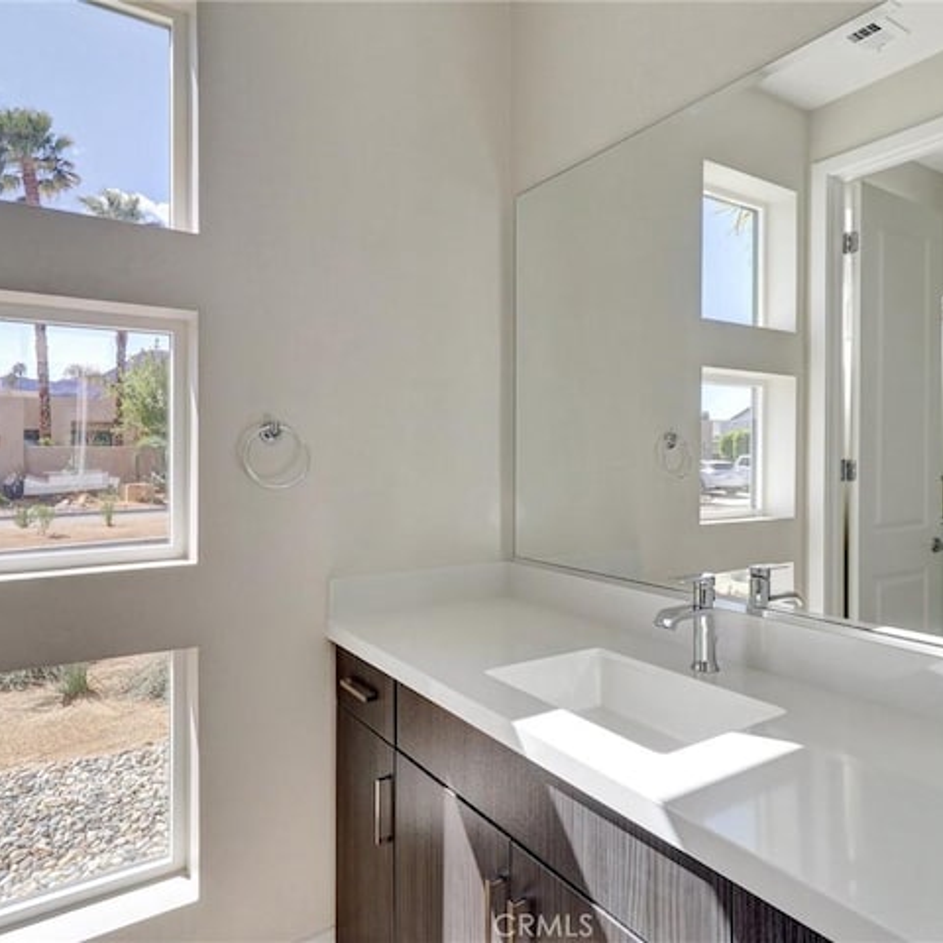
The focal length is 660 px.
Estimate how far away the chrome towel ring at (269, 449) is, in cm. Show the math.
Endpoints: (237, 454), (310, 454)
True span ≈ 18.3 cm
Span in pixels = 310 − 237 = 73 px
Depth = focal length × true span ÷ span in pixels = 660 × 18.3 ÷ 73 = 165.5 cm
